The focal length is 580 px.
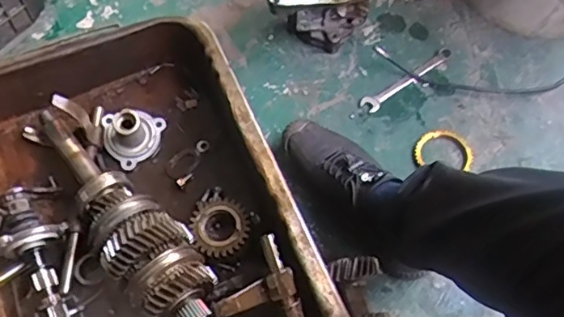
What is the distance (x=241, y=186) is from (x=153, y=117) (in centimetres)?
15.6

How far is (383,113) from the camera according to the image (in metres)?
0.82

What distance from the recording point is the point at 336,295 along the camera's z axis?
604 mm

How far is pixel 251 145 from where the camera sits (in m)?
0.68

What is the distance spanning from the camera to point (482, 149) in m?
0.80

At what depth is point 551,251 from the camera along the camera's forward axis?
1.220ft

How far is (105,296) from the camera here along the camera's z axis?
2.180 feet

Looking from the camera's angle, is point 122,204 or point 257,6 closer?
point 122,204

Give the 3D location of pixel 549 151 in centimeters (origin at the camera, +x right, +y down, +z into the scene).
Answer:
(37.5, -1.0, 80.2)

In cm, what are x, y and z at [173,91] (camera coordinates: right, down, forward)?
(-14.9, -9.2, 79.4)

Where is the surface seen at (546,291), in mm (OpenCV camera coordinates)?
(174, 87, 377)

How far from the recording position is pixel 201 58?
2.473 ft

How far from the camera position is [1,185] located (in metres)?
0.76

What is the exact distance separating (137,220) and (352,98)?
34.4cm

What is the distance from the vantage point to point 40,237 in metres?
0.67

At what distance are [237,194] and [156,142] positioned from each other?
5.27 inches

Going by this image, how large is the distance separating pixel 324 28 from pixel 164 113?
10.17 inches

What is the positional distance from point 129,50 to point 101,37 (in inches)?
1.46

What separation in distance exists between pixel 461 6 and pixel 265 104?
0.35 metres

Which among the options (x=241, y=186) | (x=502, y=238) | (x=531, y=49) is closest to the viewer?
(x=502, y=238)

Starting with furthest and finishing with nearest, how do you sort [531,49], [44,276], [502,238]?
[531,49] → [44,276] → [502,238]

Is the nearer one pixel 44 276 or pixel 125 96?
pixel 44 276
